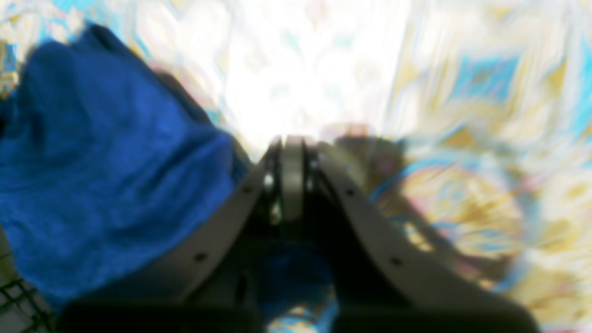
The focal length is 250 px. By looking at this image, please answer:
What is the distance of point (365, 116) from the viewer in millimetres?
142

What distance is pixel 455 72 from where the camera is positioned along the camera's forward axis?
0.422ft

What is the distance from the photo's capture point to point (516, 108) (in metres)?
0.12

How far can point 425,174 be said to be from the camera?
0.14 meters

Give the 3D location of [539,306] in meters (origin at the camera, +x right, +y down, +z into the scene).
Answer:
(0.130, 0.075, 0.133)

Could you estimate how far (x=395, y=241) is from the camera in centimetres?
6.4

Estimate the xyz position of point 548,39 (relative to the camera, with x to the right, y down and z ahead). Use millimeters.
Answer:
(120, -61, 118)

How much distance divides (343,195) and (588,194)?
13.5 cm

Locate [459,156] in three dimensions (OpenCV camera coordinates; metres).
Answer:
(0.086, -0.006, 0.133)

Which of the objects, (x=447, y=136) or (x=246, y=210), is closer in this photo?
(x=246, y=210)

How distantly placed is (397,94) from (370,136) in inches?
1.03

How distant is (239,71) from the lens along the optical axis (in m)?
0.15

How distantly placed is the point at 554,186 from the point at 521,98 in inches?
1.85

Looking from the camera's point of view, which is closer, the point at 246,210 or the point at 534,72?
the point at 246,210

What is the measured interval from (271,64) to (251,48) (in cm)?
1.6

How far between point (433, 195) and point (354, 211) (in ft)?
0.29

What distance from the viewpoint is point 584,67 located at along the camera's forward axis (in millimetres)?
116

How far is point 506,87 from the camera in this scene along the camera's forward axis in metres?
0.12

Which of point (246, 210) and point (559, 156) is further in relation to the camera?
point (559, 156)

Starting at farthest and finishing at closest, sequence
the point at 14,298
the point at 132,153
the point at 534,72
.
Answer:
the point at 14,298, the point at 132,153, the point at 534,72

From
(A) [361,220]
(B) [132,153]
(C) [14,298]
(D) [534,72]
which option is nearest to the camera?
(A) [361,220]

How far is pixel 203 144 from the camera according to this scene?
0.15 meters

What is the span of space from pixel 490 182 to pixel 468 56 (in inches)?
2.58
